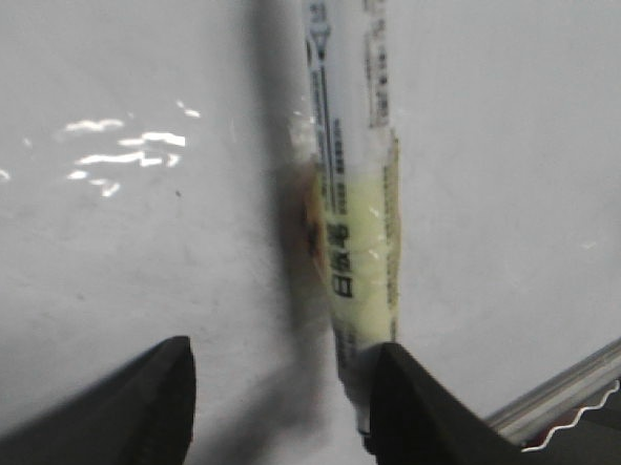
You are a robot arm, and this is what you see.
planar TCP move to the marker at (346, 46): Right: 1.1 centimeters and up: 7.0 centimeters
